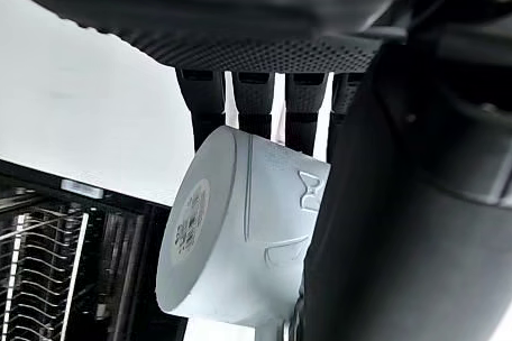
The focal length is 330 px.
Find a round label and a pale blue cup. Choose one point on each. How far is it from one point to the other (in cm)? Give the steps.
Round label: pixel (191, 215), depth ≈ 12.5 cm
Pale blue cup: pixel (258, 220), depth ≈ 10.8 cm
Gap in the image plane ≈ 2.6 cm
Depth gap = 12.5 - 10.8 = 1.7 cm
Total distance = √(gap in the image plane² + depth gap²) = √(2.6² + 1.7²) = 3.1 cm
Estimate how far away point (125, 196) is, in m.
0.49
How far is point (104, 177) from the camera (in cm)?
48.9
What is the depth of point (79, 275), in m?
0.53
